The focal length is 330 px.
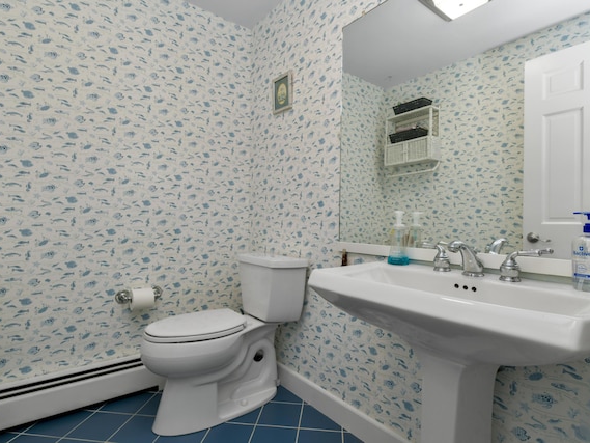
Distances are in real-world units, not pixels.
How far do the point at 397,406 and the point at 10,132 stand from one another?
205cm

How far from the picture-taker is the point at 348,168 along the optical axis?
1553mm

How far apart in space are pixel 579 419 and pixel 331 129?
1.38 m

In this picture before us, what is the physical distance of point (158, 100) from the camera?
6.19ft

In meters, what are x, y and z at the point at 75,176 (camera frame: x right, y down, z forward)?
(-1.09, -0.22, 1.66)

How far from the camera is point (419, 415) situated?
124 centimetres

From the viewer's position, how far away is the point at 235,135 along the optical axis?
2179 mm

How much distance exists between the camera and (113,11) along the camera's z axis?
1.75m

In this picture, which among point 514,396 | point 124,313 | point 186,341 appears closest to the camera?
point 514,396

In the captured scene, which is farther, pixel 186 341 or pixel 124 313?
pixel 124 313

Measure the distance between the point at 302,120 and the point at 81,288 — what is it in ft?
4.68

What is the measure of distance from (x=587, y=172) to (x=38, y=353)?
2.23 m

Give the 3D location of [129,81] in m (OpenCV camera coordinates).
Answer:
(-0.89, -0.75, 1.80)

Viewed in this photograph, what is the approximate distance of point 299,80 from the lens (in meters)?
1.84

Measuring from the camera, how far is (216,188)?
82.4 inches

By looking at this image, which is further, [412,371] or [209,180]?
[209,180]

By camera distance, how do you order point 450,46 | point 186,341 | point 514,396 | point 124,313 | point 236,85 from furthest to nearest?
point 236,85, point 124,313, point 186,341, point 450,46, point 514,396

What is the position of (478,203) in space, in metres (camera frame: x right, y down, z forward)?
(0.61, -0.06, 1.09)

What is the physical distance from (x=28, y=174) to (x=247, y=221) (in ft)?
3.78

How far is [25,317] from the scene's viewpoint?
1.55 m

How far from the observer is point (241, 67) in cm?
220

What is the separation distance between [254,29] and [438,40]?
4.57 ft

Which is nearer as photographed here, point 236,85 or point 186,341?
point 186,341
